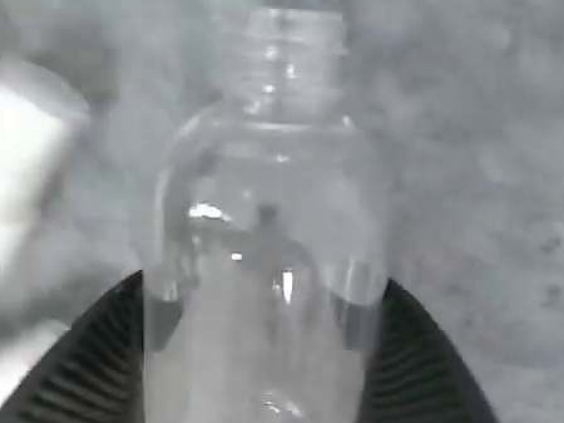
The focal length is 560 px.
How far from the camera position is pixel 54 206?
11.6 cm

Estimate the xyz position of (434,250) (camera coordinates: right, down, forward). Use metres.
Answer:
(0.033, 0.008, 0.122)

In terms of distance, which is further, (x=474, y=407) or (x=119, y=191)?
(x=119, y=191)

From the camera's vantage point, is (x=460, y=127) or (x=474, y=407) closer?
(x=474, y=407)

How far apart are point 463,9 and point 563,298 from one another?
0.066 metres

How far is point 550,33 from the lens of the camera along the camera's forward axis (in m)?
0.112

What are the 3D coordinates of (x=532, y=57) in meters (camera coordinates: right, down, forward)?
(0.050, -0.031, 0.112)

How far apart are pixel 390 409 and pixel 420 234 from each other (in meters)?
0.041

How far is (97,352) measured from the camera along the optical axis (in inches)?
3.89

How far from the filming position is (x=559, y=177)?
0.119 metres

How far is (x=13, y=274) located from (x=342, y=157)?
73mm

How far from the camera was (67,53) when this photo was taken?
0.109 metres

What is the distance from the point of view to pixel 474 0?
0.110 m

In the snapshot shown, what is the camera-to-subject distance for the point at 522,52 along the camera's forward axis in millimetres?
112

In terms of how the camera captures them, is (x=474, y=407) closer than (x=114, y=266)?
Yes

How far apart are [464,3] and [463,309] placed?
6.5 cm

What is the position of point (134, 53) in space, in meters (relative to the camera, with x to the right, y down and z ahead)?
(-0.029, -0.031, 0.110)

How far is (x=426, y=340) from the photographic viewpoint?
104mm

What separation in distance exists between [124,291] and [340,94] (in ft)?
0.192

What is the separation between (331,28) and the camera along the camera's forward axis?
10.8 centimetres

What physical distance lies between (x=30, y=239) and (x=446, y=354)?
85 mm
